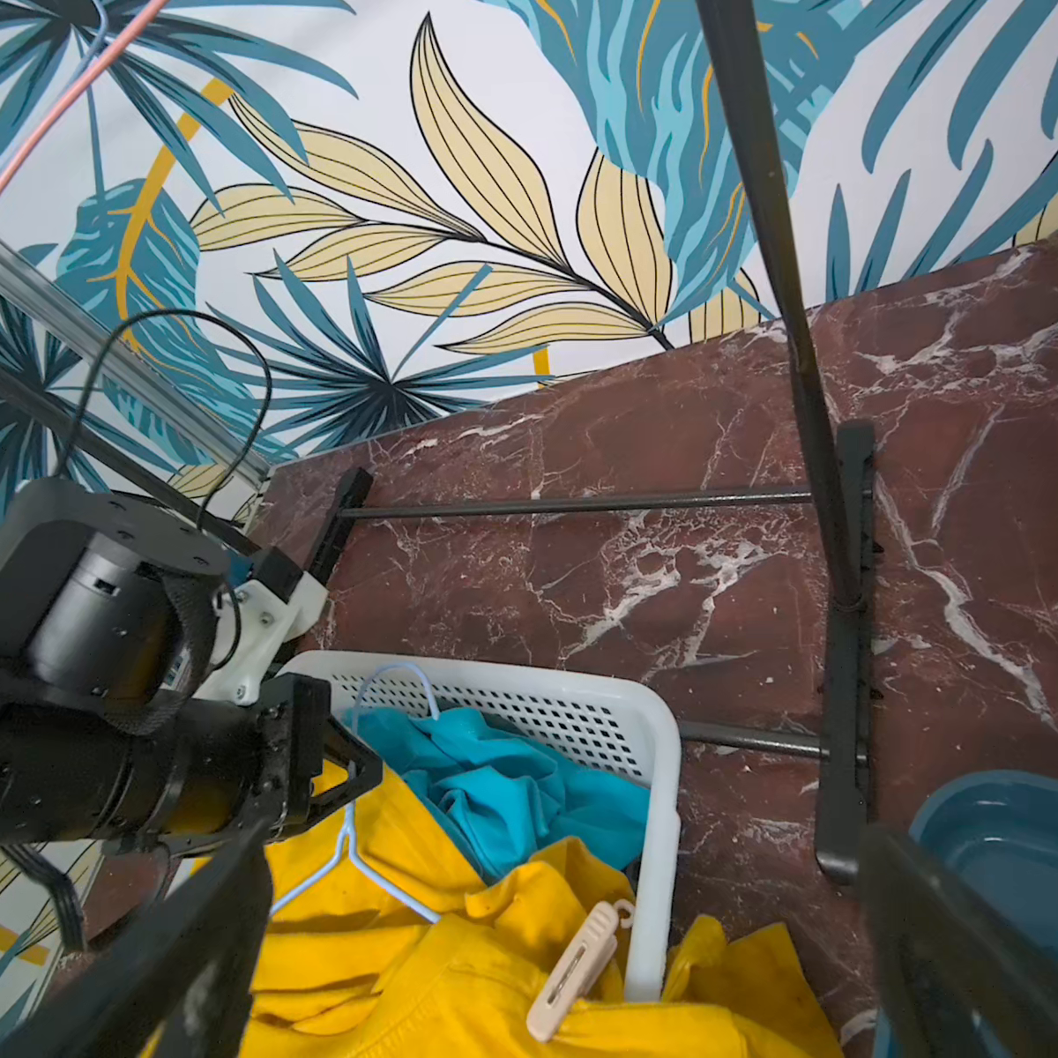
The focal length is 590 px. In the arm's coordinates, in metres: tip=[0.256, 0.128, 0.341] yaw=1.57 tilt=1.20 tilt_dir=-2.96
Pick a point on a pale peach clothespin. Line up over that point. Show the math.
Pale peach clothespin: at (591, 949)
Going straight down, the gripper lands at: (811, 998)
Gap right in the picture ≈ -0.081 m
Gap up in the picture ≈ 0.012 m
Picture right, in the arm's axes = (cos(yaw), sin(yaw)) = (cos(1.57), sin(1.57)) = (0.001, 1.000)
Picture up, in the arm's axes = (-sin(yaw), cos(yaw)) = (-1.000, 0.001)
Move = gap right × picture right + gap up × picture up = -0.081 × (0.001, 1.000) + 0.012 × (-1.000, 0.001) = (-0.012, -0.081) m
New position = tip + move = (0.256, 0.128) + (-0.012, -0.081) = (0.244, 0.047) m
Distance to move = √((-0.012)² + (-0.081)²) = 0.082 m
Lined up to begin with (within 0.02 m)? 0.082 ≥ 0.02, so no
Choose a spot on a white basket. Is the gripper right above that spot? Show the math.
White basket: at (597, 718)
Going straight down, the gripper lands at: (811, 998)
Gap right in the picture ≈ -0.088 m
Gap up in the picture ≈ 0.128 m
Picture right, in the arm's axes = (cos(yaw), sin(yaw)) = (cos(1.57), sin(1.57)) = (0.001, 1.000)
Picture up, in the arm's axes = (-sin(yaw), cos(yaw)) = (-1.000, 0.001)
Move = gap right × picture right + gap up × picture up = -0.088 × (0.001, 1.000) + 0.128 × (-1.000, 0.001) = (-0.128, -0.088) m
New position = tip + move = (0.256, 0.128) + (-0.128, -0.088) = (0.128, 0.040) m
Distance to move = √((-0.128)² + (-0.088)²) = 0.155 m
Lined up (within 0.02 m)? 0.155 ≥ 0.02, so no
